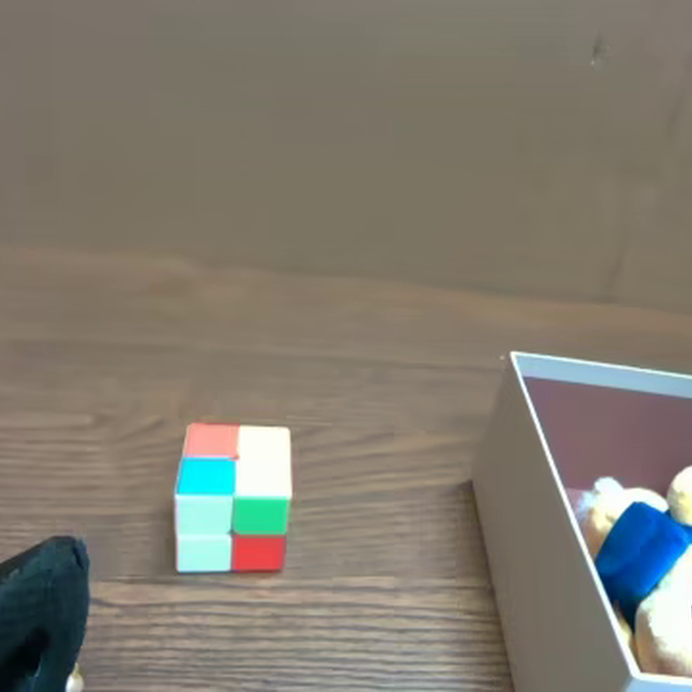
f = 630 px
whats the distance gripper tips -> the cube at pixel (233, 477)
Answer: Around 197 mm.
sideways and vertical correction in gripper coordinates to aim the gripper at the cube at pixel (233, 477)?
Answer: Left by 72 mm and down by 102 mm.
